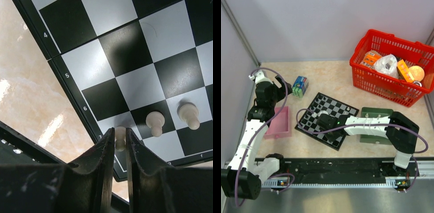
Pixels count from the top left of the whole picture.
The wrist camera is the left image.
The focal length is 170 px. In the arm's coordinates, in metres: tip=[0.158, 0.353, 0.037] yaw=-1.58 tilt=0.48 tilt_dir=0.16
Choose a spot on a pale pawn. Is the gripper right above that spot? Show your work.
Pale pawn: at (120, 136)
Spot straight below the gripper: (120, 131)
Error right in the picture ~ 0.001 m
Error up in the picture ~ -0.004 m
Picture right, in the arm's axes = (cos(yaw), sin(yaw)) = (cos(-1.58), sin(-1.58)) = (-0.009, -1.000)
Picture up, in the arm's axes = (-sin(yaw), cos(yaw)) = (1.000, -0.009)
Move = error right * picture right + error up * picture up = 0.001 * (-0.009, -1.000) + (-0.004) * (1.000, -0.009) = (-0.004, -0.001) m
New position = tip + move = (0.158, 0.353) + (-0.004, -0.001) = (0.154, 0.352) m
Distance to move = sqrt((-0.004)**2 + (-0.001)**2) = 0.004 m
Lined up (within 0.02 m)? 0.004 < 0.02, so yes
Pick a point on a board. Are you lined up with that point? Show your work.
Board: at (129, 89)
Spot straight below the gripper: (120, 131)
Error right in the picture ~ 0.007 m
Error up in the picture ~ 0.035 m
Picture right, in the arm's axes = (cos(yaw), sin(yaw)) = (cos(-1.58), sin(-1.58)) = (-0.009, -1.000)
Picture up, in the arm's axes = (-sin(yaw), cos(yaw)) = (1.000, -0.009)
Move = error right * picture right + error up * picture up = 0.007 * (-0.009, -1.000) + 0.035 * (1.000, -0.009) = (0.035, -0.007) m
New position = tip + move = (0.158, 0.353) + (0.035, -0.007) = (0.193, 0.346) m
Distance to move = sqrt(0.035**2 + (-0.007)**2) = 0.036 m
Lined up (within 0.02 m)? 0.036 >= 0.02, so no
